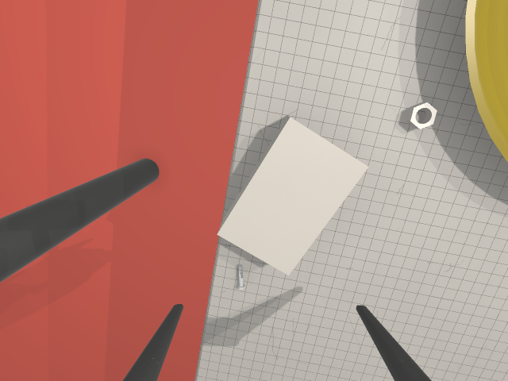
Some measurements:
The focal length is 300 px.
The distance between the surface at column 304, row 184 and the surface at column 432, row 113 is 8.2 centimetres.
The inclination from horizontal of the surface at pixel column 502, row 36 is 20 deg.
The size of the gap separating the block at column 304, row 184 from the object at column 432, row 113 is 3.5 centimetres.
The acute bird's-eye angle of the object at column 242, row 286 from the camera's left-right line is 88 deg.
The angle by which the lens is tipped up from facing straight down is 16 deg.
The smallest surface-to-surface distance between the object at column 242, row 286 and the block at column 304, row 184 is 2.3 centimetres.
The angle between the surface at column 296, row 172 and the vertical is 90 deg.
